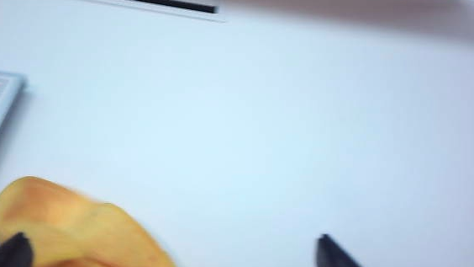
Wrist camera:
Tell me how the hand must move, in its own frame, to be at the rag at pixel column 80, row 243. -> 0.075 m to the left, then 0.123 m down, then 0.095 m forward
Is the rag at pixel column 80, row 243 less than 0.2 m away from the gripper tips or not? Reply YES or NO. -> YES
